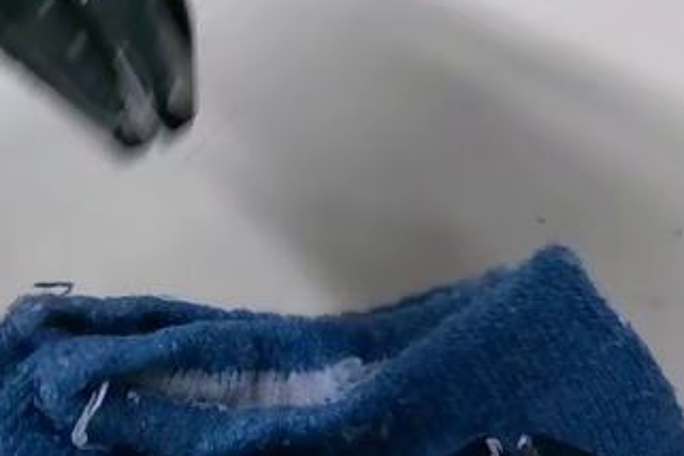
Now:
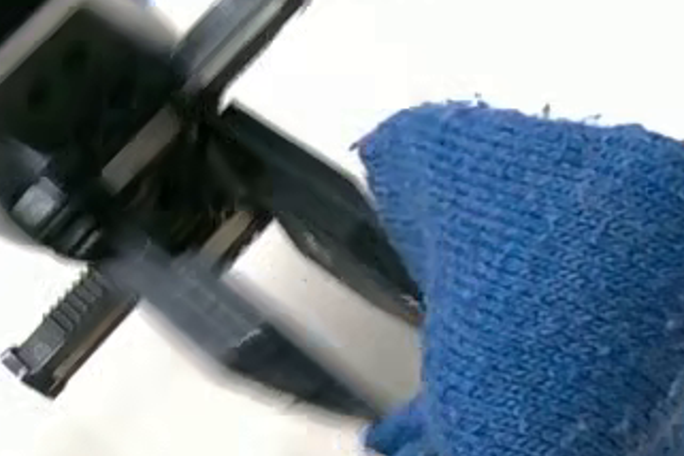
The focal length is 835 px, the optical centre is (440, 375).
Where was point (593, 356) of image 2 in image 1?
moved
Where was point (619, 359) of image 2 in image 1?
moved
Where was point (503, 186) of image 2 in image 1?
moved
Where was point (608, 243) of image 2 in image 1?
moved
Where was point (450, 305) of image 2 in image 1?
moved
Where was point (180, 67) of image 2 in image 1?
out of view
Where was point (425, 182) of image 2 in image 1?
moved
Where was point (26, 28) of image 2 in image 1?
out of view
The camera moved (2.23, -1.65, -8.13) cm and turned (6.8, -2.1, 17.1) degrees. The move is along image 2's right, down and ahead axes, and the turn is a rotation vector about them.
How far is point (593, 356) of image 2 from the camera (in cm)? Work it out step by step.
Match in image 1: it moved, so can't triangulate
Depth: about 6.9 cm
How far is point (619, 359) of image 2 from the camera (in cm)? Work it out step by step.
Match in image 1: it moved, so can't triangulate
Depth: about 6.9 cm
